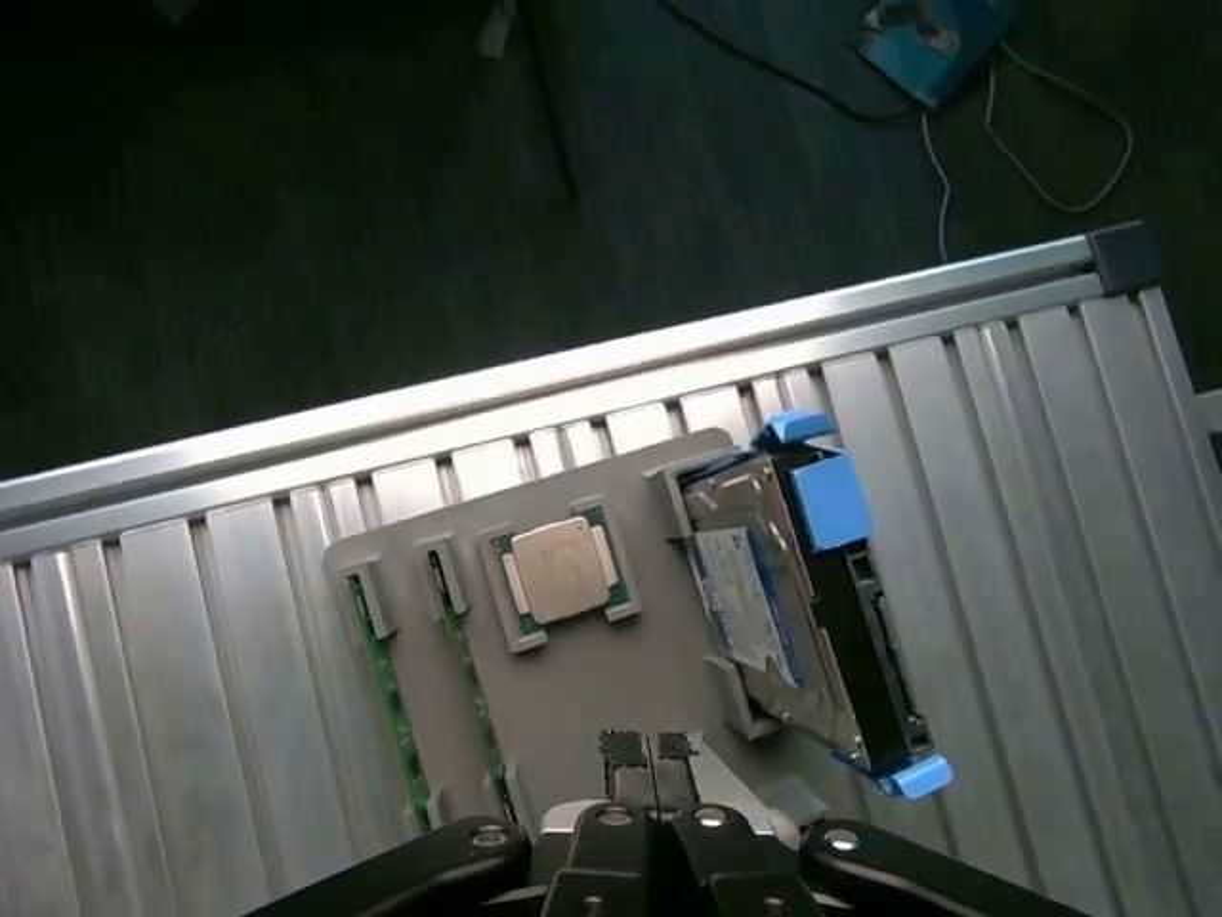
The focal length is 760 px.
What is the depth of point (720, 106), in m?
1.340
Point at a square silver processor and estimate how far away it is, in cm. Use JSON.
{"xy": [558, 562], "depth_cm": 35.1}
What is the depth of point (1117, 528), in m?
0.410
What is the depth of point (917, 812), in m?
0.383
